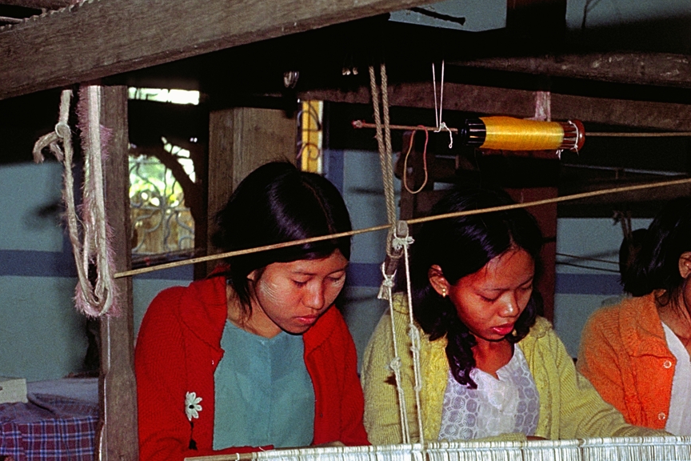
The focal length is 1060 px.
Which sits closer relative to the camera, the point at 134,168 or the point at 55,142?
the point at 55,142

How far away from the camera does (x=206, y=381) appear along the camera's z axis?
9.26 feet

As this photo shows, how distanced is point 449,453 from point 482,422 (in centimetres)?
105

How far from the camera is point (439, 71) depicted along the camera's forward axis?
297 centimetres

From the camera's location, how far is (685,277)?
3.38 m

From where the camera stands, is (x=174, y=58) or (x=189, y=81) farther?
(x=189, y=81)

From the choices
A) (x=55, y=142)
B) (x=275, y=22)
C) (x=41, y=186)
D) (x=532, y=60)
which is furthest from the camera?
(x=41, y=186)

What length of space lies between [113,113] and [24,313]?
4531 mm

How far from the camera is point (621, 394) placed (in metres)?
3.36

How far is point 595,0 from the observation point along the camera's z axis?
7745 mm

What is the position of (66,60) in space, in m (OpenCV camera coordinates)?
(-0.53, -0.32, 2.01)

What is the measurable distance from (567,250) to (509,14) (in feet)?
16.1

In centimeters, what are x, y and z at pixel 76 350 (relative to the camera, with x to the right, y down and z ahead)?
(-163, 72, 635)

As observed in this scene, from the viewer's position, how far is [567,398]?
316 cm

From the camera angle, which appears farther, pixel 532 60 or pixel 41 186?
pixel 41 186

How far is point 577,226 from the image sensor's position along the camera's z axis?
7905 millimetres

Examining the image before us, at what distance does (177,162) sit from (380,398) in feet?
13.2

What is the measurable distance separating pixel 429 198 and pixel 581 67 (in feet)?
5.14

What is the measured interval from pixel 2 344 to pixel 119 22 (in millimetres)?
4662

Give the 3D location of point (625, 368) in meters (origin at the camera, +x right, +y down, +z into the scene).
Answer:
(0.89, 0.44, 3.36)

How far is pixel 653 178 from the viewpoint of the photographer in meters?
5.79

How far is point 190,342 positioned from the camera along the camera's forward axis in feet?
9.34

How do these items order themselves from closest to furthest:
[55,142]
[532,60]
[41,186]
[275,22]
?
[275,22], [55,142], [532,60], [41,186]
